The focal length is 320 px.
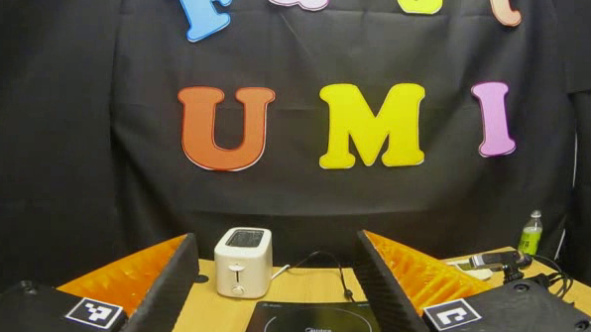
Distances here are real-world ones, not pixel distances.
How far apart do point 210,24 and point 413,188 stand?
0.94 metres

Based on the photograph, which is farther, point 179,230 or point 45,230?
point 179,230

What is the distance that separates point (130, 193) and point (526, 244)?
1.28 metres

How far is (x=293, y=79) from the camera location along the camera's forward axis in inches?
38.91

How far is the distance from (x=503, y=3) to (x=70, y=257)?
189.7cm

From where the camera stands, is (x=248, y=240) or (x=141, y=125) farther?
(x=141, y=125)

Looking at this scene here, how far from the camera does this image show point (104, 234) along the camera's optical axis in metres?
0.92

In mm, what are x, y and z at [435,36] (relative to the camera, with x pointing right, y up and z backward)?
(518, 505, -971)

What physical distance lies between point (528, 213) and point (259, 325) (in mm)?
1116

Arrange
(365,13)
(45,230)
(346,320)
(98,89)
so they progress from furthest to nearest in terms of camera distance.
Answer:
(365,13) > (98,89) > (45,230) > (346,320)

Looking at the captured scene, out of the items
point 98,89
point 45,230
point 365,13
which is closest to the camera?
point 45,230

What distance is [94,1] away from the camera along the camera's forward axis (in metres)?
0.77

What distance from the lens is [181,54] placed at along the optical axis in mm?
972

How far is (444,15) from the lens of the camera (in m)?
0.96

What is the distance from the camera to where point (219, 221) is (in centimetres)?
102.2

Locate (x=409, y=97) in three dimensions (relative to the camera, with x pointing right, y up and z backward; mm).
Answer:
(385, 247, -992)

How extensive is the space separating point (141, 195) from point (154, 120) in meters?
0.30

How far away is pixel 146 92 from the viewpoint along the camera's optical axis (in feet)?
3.15

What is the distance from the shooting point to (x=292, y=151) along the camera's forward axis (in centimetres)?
101.1

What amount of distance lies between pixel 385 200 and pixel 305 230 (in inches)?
11.07

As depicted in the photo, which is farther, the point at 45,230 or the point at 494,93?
the point at 494,93

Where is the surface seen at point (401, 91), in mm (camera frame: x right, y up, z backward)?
(357, 270, -990)

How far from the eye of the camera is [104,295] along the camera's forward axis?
0.09m
